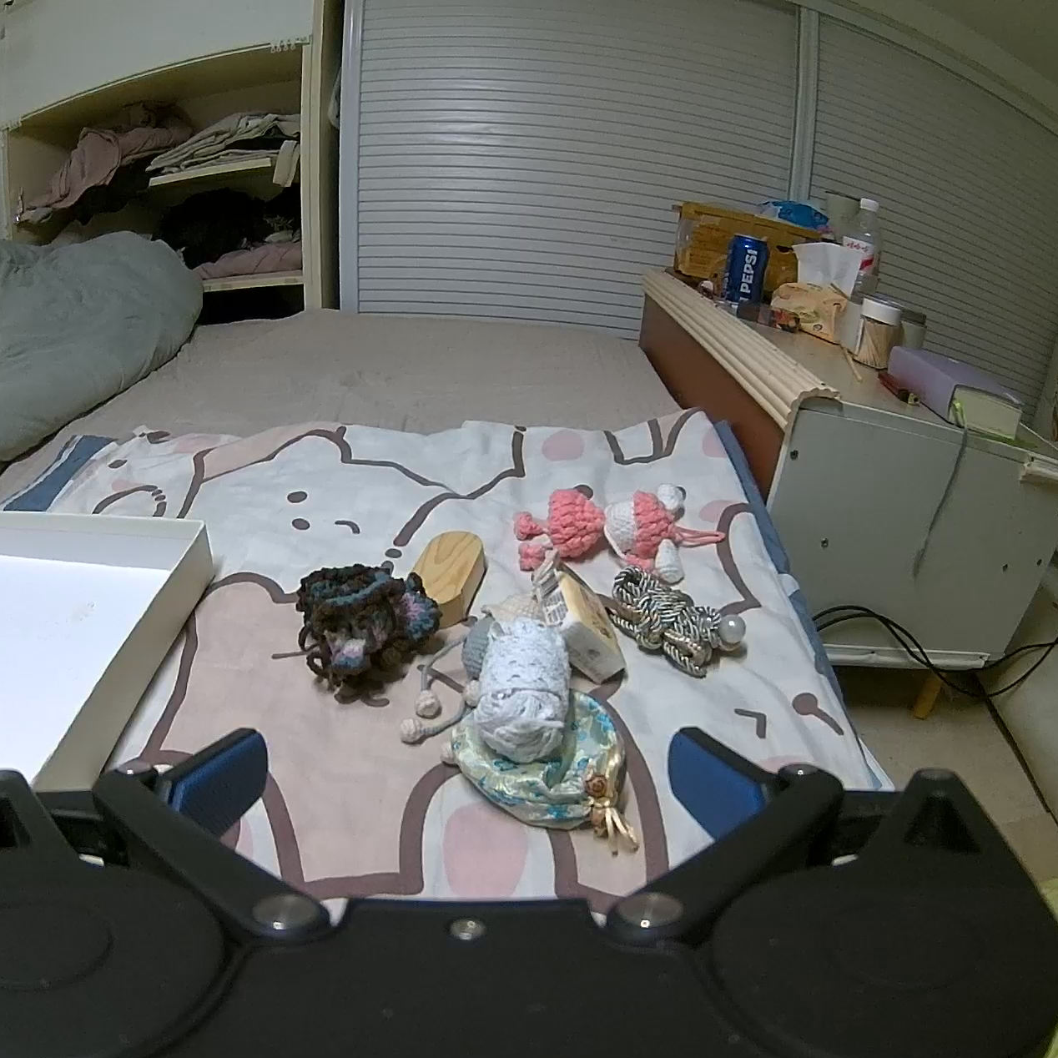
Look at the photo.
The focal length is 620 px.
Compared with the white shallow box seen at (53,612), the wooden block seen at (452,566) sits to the right in the photo.
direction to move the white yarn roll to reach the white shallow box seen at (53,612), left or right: left
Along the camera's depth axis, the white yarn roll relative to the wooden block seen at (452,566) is closer.
